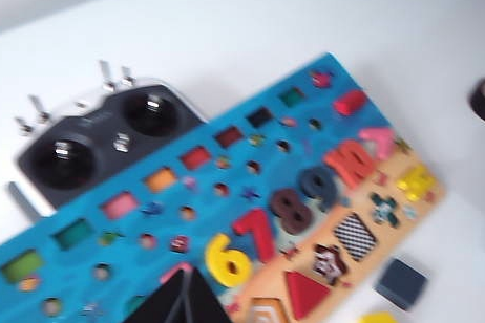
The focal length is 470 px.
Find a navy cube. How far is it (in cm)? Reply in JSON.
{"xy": [400, 283], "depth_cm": 39.8}
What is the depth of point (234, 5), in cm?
64.1
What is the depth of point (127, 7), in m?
0.605
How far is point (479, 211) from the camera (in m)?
0.479
